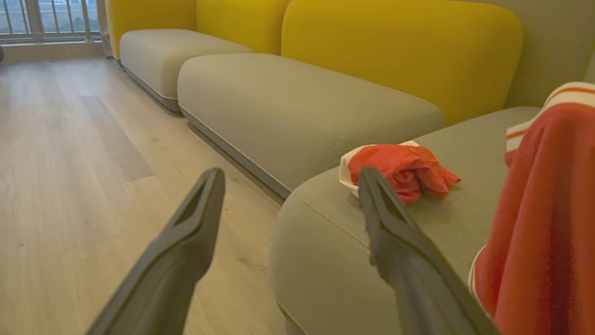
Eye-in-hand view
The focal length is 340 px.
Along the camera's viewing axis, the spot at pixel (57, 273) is 0.842 m out.
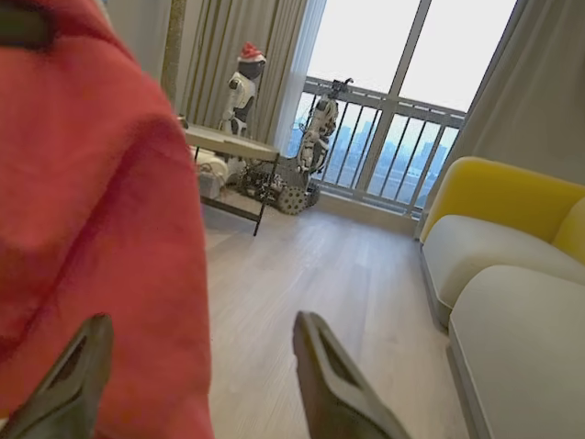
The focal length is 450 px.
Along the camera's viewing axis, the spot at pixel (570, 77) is 3.364 m out.
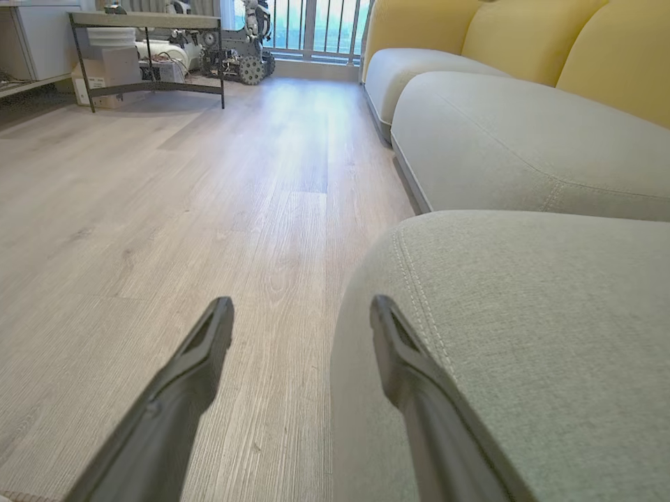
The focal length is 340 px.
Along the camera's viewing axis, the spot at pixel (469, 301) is 0.264 m out.
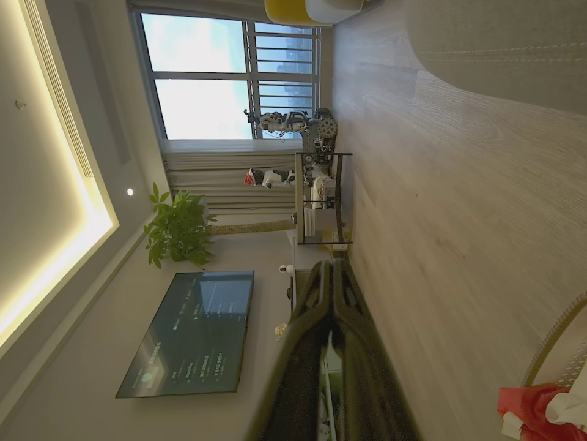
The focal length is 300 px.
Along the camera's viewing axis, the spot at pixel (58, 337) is 2.791 m out.
